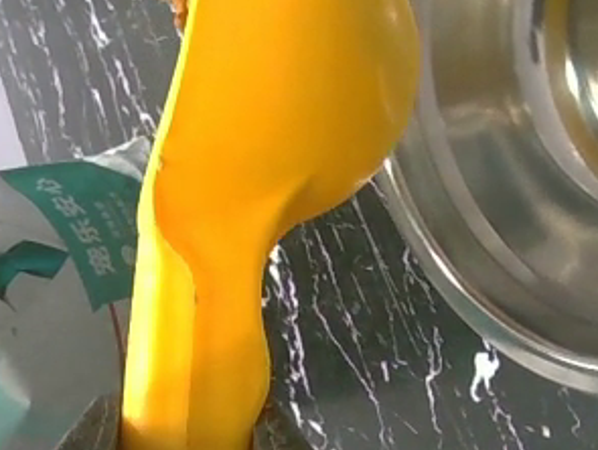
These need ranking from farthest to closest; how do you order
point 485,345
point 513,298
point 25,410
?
point 25,410
point 485,345
point 513,298

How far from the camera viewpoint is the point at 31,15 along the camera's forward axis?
29.69 inches

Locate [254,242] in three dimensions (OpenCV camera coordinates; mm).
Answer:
(-7, 3, 130)

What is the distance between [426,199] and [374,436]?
173mm

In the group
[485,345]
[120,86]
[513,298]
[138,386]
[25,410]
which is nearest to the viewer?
[138,386]

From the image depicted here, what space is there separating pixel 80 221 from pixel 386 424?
202mm

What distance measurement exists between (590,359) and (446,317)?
122mm

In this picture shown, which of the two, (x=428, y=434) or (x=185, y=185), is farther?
(x=428, y=434)

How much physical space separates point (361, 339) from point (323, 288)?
0.032 metres

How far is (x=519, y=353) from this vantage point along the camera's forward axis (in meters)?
0.178

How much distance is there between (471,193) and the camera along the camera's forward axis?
20.0cm

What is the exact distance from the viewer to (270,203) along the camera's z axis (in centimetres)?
13.1

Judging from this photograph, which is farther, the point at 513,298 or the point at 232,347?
the point at 513,298

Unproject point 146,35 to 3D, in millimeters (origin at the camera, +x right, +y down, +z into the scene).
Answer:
(-92, -114, 486)

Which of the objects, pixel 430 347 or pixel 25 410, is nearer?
pixel 430 347

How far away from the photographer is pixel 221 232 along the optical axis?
0.423ft

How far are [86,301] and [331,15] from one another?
0.305 meters

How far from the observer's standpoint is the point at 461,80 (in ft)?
0.666

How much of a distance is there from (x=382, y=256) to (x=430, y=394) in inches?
2.18

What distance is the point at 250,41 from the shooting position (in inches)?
5.07

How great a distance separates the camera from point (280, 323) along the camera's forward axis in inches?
15.93

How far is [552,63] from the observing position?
197 millimetres

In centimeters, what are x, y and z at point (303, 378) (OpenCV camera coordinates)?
(0.2, 7.7, 39.7)
